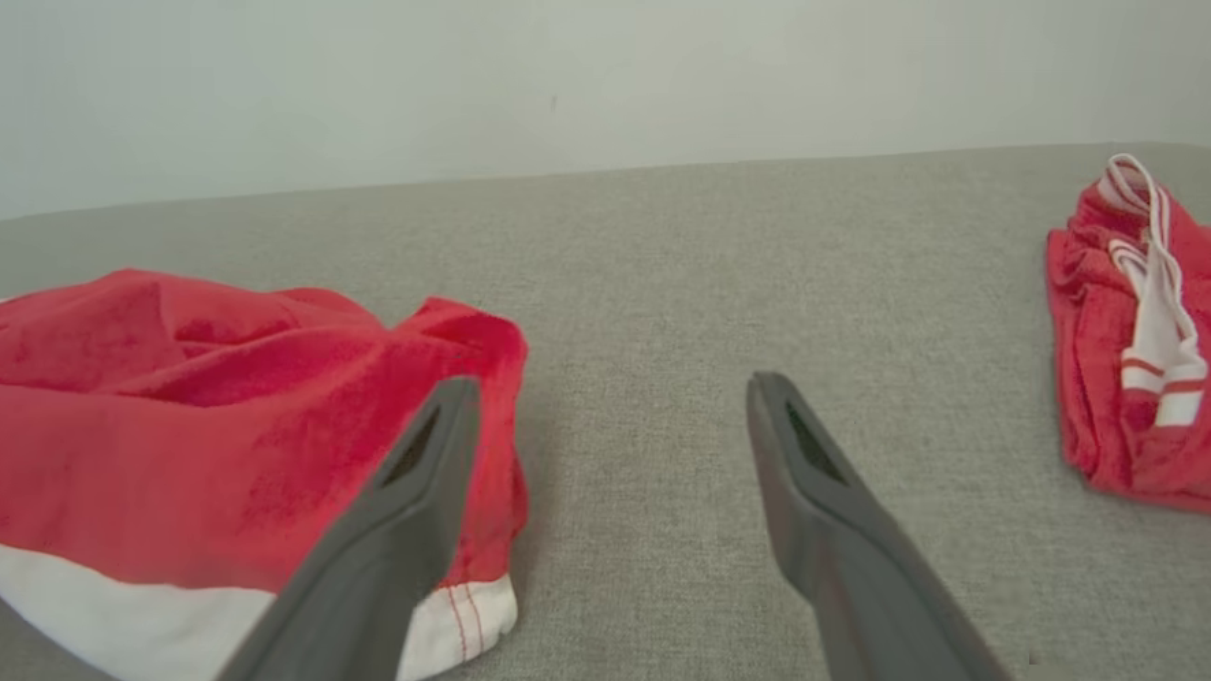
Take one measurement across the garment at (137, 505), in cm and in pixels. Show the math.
Real size ~ 12.2 cm
Edges: (122, 678), (159, 274)
Size in pixels = sqrt((159 - 122)**2 + (678 - 274)**2) = 406 px
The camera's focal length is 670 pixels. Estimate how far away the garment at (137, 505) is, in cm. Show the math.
Depth = focal length * real size / size in pixels = 670 * 12.2 / 406 = 20.1 cm
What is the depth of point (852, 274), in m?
0.309
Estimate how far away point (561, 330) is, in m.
0.291
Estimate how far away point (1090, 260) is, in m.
0.262
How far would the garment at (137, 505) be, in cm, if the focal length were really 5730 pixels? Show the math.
Depth = focal length * real size / size in pixels = 5730 * 12.2 / 406 = 172.2 cm
